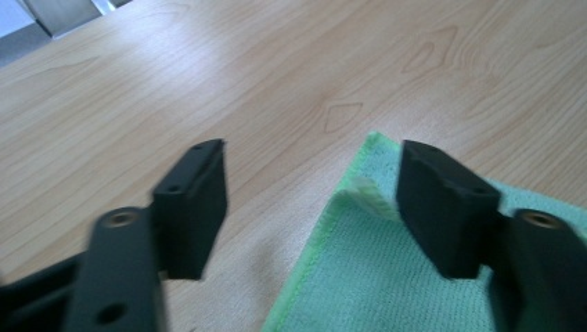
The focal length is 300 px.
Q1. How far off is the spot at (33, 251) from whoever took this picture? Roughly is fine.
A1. Somewhere near 15 centimeters.

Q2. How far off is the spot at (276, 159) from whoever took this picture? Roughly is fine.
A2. Somewhere near 17 centimeters.

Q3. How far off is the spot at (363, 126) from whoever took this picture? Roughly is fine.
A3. Somewhere near 17 centimeters.

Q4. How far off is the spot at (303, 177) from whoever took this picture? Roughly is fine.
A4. Somewhere near 16 centimeters.

